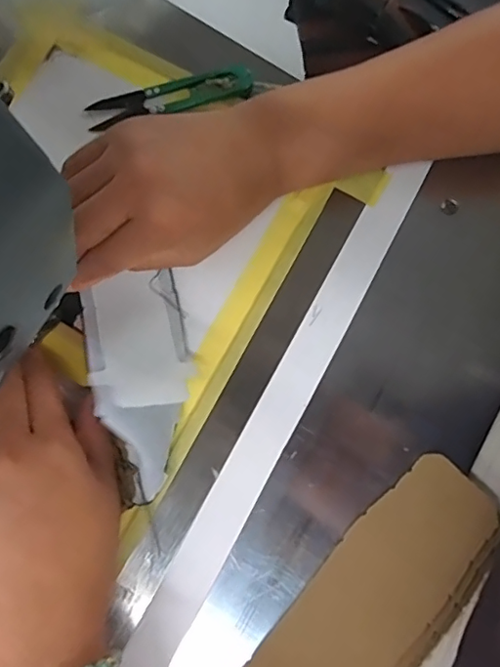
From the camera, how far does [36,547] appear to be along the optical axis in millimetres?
241

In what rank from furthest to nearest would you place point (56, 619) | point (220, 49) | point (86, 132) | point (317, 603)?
point (220, 49) > point (86, 132) > point (317, 603) > point (56, 619)

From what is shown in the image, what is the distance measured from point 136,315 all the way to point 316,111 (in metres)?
0.148

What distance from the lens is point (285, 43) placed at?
335mm

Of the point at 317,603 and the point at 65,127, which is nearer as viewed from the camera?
the point at 317,603

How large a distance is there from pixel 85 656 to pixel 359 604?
140 mm

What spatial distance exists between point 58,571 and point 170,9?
13.66 inches

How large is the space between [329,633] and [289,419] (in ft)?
0.366

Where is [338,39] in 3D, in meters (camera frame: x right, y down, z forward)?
(0.054, -0.179, 0.325)

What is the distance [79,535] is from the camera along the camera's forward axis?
0.251m

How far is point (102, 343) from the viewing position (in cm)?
29.7

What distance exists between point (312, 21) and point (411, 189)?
117mm

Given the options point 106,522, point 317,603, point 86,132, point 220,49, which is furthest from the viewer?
point 220,49

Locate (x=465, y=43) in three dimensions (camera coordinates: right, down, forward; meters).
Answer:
(0.112, -0.152, 0.282)

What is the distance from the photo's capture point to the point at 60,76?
0.345 meters

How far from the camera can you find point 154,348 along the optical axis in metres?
0.301

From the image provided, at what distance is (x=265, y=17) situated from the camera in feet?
1.117

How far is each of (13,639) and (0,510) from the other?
0.173ft

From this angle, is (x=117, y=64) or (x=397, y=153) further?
(x=117, y=64)

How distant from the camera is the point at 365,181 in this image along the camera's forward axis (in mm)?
328

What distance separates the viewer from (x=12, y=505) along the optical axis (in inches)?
9.40

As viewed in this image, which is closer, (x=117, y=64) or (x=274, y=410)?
(x=274, y=410)

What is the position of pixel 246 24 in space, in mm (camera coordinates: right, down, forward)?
(-2, -200, 344)
